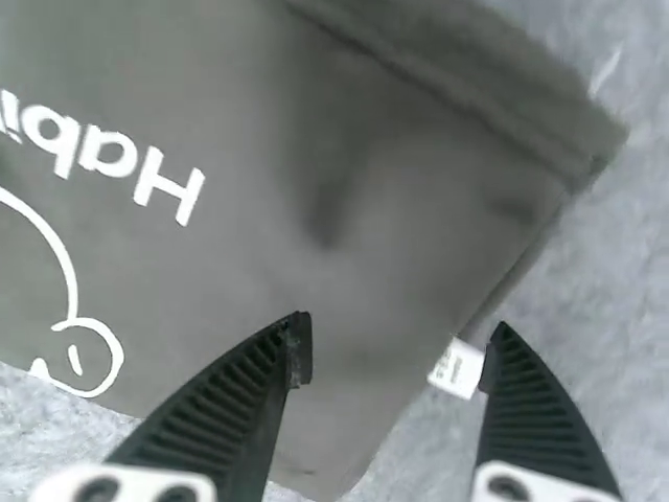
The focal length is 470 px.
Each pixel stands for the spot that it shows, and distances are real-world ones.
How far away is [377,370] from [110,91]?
0.413 ft

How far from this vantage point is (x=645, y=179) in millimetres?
145

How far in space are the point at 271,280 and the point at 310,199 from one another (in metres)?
0.03

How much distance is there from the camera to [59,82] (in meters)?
0.13

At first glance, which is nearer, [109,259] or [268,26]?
[268,26]

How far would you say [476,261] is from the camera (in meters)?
0.15

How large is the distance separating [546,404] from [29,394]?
0.20m

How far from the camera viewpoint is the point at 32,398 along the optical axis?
19.0 centimetres

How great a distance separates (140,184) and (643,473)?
0.22 meters

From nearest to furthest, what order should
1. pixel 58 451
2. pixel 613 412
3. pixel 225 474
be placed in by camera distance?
1. pixel 225 474
2. pixel 613 412
3. pixel 58 451

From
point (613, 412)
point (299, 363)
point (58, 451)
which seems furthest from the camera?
point (58, 451)

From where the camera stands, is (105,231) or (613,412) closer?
(105,231)

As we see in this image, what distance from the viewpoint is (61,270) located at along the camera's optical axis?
16.4 centimetres

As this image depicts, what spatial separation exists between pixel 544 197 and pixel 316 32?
81mm

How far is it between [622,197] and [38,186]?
18.2 centimetres

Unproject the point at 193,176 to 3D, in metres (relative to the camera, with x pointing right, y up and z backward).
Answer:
(-0.046, 0.023, -0.145)

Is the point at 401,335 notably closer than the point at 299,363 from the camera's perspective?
No

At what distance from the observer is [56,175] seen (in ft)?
0.48

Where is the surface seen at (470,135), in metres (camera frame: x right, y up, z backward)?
(0.036, 0.033, -0.134)

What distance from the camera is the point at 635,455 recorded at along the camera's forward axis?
18.8 centimetres

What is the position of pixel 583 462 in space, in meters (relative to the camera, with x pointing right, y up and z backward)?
(0.039, -0.035, -0.077)

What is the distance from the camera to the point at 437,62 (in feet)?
0.42

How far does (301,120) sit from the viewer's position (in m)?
0.14
